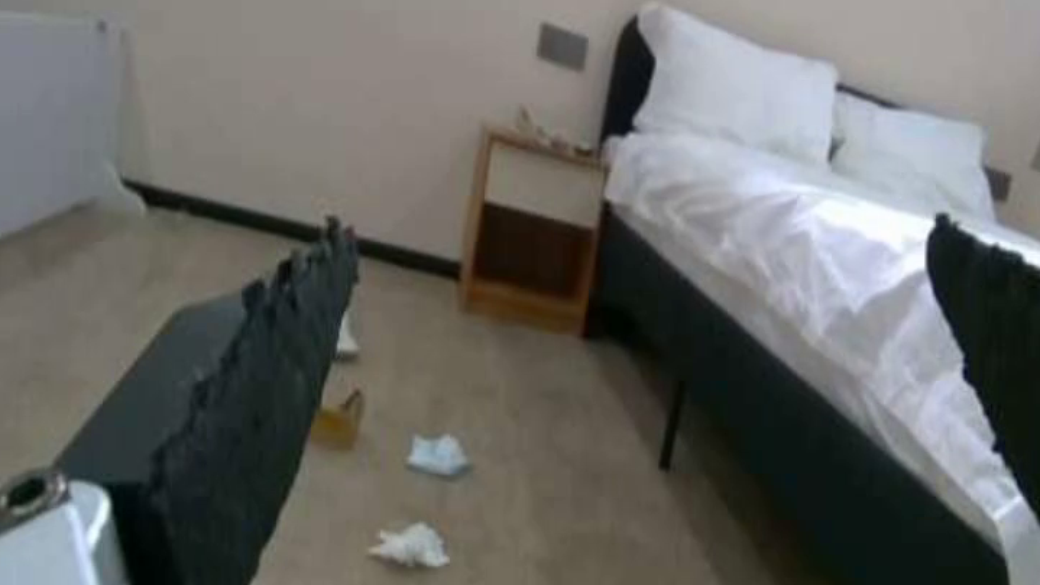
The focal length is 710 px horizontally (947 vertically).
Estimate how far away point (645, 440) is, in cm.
174.4
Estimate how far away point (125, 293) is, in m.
1.637
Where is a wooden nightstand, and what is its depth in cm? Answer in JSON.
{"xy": [538, 197], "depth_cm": 222.9}
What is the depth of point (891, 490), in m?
0.953
